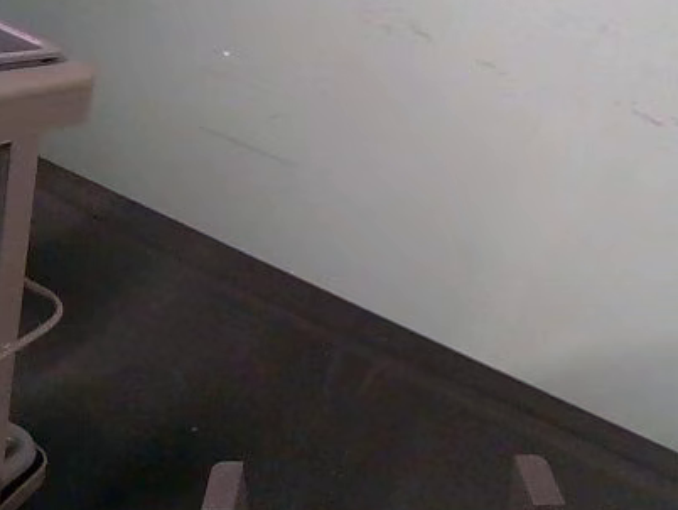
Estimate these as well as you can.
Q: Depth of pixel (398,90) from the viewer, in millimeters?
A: 673 millimeters
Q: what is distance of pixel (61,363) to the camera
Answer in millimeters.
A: 322 millimeters
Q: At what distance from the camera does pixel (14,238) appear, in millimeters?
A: 180 millimeters
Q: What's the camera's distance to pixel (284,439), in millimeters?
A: 322 millimeters
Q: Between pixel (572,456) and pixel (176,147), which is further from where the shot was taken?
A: pixel (176,147)
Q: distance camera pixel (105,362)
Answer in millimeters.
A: 331 millimeters
